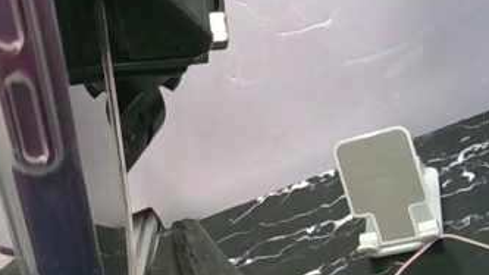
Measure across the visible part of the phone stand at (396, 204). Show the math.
Actual span ≈ 10.3 cm
Edges: (377, 132), (408, 250)
Span in pixels = √((408 - 377)² + (250 - 132)²) = 122 px
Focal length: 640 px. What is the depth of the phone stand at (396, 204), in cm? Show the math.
Depth = focal length · actual span / span in pixels = 640 · 10.3 / 122 = 54.0 cm
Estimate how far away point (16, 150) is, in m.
0.074
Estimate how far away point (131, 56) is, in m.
0.165
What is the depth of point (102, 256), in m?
0.087
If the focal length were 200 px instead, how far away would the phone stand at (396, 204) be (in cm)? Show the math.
Depth = focal length · actual span / span in pixels = 200 · 10.3 / 122 = 16.9 cm
